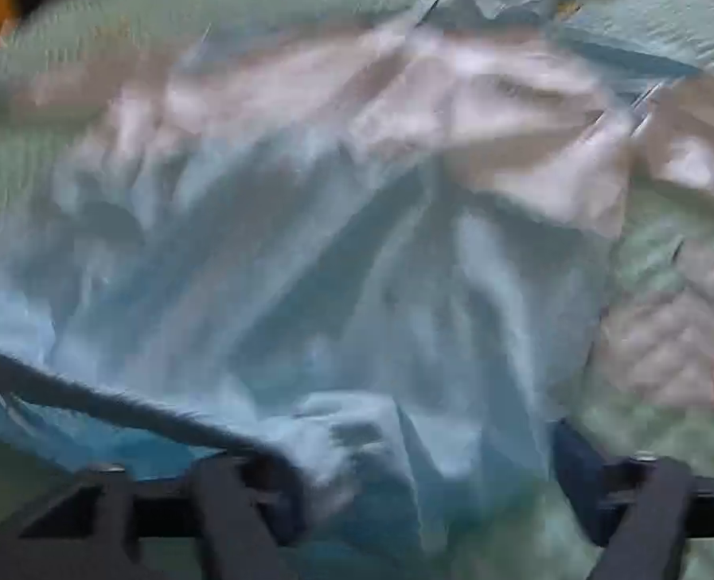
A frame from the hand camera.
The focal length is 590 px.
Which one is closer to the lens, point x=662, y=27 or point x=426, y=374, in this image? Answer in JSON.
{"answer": "point x=426, y=374"}
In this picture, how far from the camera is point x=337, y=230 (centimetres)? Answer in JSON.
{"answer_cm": 30.0}
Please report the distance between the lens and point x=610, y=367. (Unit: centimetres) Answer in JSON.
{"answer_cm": 22.7}
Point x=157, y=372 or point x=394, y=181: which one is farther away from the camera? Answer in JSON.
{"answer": "point x=394, y=181"}
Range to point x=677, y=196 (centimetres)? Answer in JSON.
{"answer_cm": 29.4}
